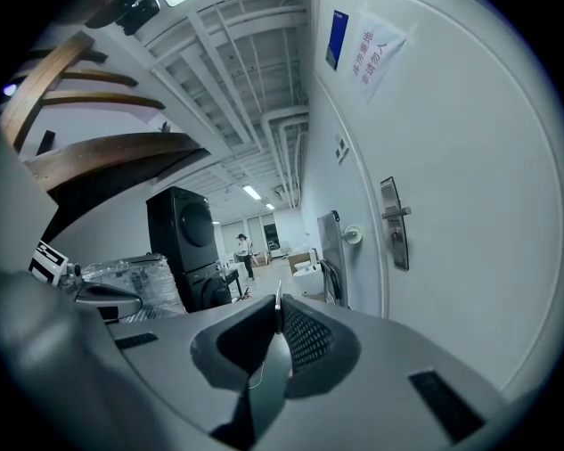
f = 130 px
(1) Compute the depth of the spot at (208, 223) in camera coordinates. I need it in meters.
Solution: 1.48m
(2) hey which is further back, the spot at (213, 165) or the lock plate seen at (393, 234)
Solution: the spot at (213, 165)
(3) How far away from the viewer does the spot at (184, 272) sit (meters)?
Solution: 0.98m
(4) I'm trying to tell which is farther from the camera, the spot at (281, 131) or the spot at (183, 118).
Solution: the spot at (281, 131)
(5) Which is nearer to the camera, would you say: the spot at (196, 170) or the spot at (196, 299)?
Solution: the spot at (196, 299)
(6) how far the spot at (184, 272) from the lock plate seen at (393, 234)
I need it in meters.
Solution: 1.43m
